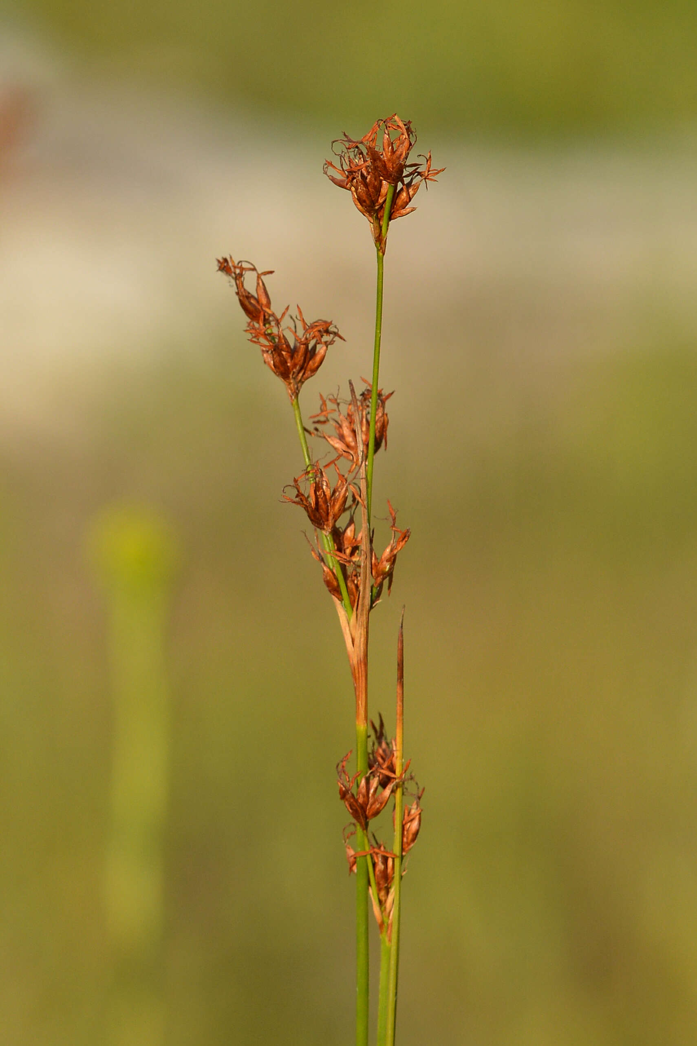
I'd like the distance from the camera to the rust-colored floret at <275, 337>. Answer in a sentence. The camera sees the rust-colored floret at <275, 337> at a depth of 11.6 centimeters.
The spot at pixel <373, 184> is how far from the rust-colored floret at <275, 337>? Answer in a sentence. The actual distance between the rust-colored floret at <275, 337> and the spot at pixel <373, 184> is close to 2.1 centimeters.
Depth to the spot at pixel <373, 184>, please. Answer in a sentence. Looking through the camera, the spot at pixel <373, 184> is about 10.9 centimeters away.
